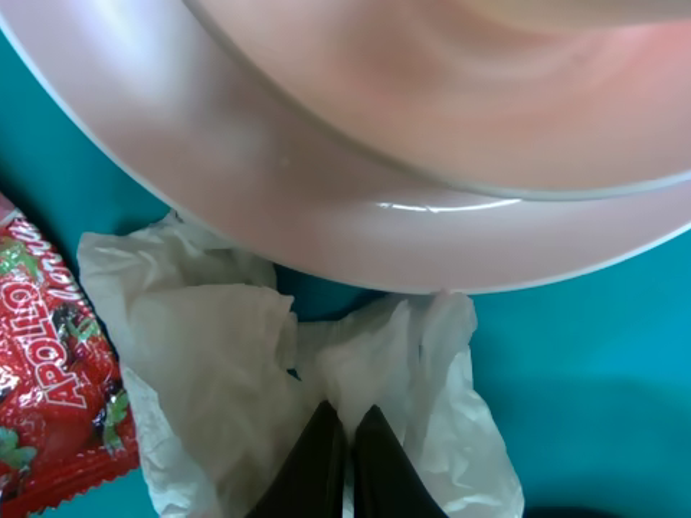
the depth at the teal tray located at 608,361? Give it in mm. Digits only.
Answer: 125
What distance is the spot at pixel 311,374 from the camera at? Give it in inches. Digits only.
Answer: 4.2
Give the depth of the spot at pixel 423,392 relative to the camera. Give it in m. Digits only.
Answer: 0.100
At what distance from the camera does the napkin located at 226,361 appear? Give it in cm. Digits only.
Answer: 10.1
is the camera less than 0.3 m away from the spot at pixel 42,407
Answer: yes
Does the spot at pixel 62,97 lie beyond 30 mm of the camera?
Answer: yes
